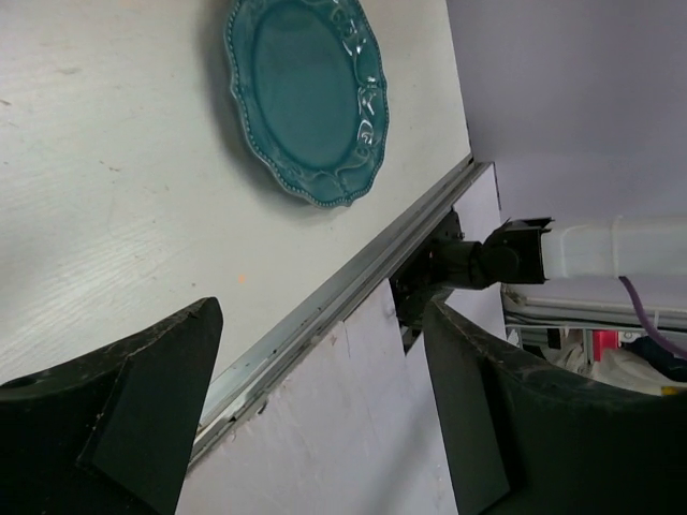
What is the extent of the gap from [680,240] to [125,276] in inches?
18.03

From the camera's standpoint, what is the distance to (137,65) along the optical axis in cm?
24.8

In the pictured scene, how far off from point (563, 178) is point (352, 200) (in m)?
0.485

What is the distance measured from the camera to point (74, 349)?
0.226 meters

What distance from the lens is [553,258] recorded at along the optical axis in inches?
17.50

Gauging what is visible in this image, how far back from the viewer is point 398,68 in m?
0.491

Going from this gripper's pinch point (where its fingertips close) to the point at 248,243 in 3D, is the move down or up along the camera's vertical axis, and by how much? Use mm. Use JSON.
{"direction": "up", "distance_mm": 31}

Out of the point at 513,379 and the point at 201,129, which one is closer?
the point at 513,379

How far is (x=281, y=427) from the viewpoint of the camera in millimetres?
351

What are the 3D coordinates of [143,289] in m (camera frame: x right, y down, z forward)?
(-0.117, 0.017, 0.256)

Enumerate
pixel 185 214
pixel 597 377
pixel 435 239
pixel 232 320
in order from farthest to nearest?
pixel 597 377 > pixel 435 239 > pixel 232 320 > pixel 185 214

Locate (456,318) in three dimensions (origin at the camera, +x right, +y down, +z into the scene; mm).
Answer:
(35, 16, 122)

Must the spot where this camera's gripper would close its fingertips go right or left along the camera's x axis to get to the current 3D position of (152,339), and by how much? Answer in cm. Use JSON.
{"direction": "left", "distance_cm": 4.0}

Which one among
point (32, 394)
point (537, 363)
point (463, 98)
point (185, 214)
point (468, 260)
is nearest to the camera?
point (32, 394)

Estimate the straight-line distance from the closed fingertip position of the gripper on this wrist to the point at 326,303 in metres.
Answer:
0.250

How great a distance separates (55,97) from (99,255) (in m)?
0.085

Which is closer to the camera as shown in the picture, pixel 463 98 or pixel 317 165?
pixel 317 165

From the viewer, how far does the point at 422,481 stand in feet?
1.893

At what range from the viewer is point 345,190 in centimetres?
37.6

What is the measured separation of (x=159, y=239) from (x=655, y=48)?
662 millimetres

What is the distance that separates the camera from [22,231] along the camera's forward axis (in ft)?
0.676

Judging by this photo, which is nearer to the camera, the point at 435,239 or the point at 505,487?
the point at 505,487

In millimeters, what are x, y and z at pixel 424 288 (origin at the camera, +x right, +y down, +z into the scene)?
(114, 34, 539)

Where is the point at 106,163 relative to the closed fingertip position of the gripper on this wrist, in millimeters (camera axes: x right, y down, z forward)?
(-124, -72, 87)

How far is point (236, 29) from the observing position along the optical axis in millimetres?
279

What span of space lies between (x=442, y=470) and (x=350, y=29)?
60.1 centimetres

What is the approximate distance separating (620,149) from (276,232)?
1.884 feet
